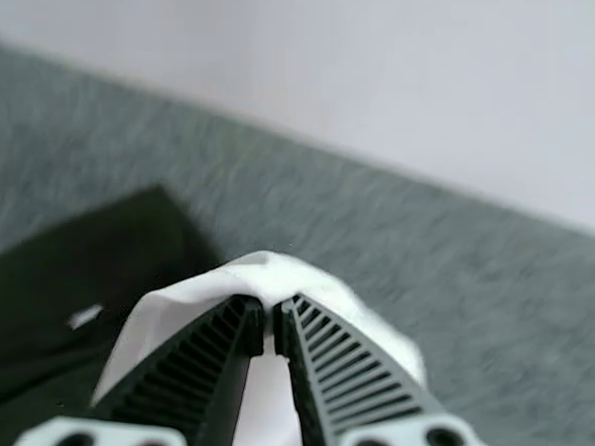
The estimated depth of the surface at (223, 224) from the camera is 27.1 centimeters.
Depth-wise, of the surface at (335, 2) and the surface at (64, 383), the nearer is the surface at (64, 383).
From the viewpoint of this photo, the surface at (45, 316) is 23.7 centimeters away.
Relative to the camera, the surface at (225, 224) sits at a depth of 27.2 centimeters.
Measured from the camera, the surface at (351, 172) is 30.3 centimeters away.
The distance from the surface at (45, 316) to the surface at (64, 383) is 3.7 centimeters.
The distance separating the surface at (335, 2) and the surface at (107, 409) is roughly 24.9 centimeters.
